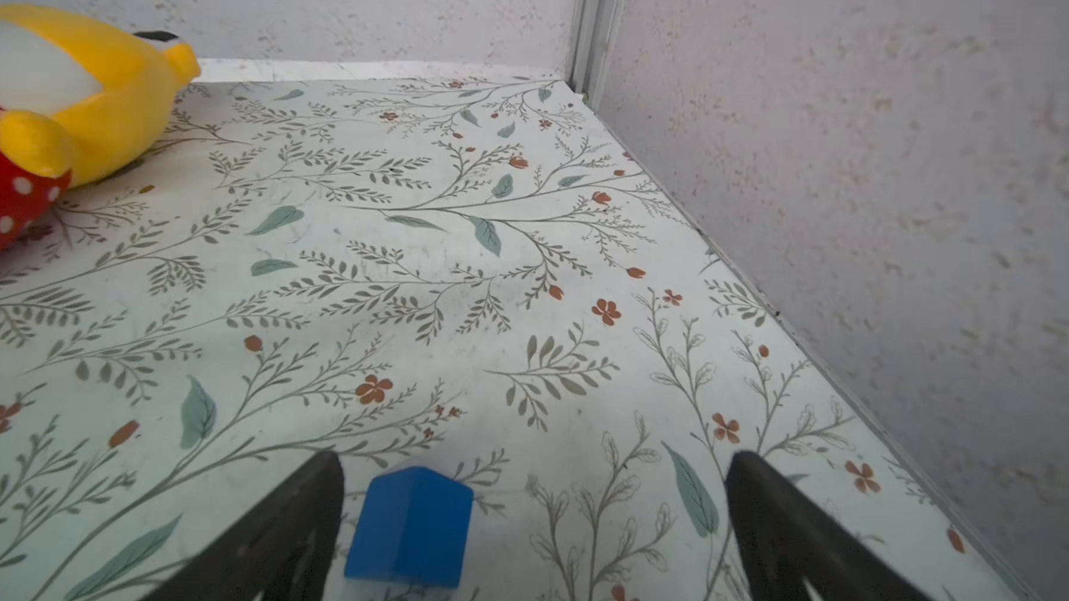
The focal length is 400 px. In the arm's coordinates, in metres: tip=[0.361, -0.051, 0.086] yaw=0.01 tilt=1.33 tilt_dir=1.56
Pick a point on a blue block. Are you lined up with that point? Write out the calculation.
Blue block: pixel (409, 523)
Spot straight below the gripper: (518, 570)
Error right in the picture ~ -0.038 m
Error up in the picture ~ 0.006 m
Picture right, in the arm's axes = (cos(yaw), sin(yaw)) = (cos(0.01), sin(0.01)) = (1.000, 0.010)
Picture up, in the arm's axes = (-sin(yaw), cos(yaw)) = (-0.010, 1.000)
Move = error right * picture right + error up * picture up = -0.038 * (1.000, 0.010) + 0.006 * (-0.010, 1.000) = (-0.038, 0.006) m
Target = tip + move = (0.361, -0.051) + (-0.038, 0.006) = (0.323, -0.045) m
Distance to move = sqrt((-0.038)**2 + 0.006**2) = 0.038 m
Lined up (within 0.02 m)? 0.038 >= 0.02, so no
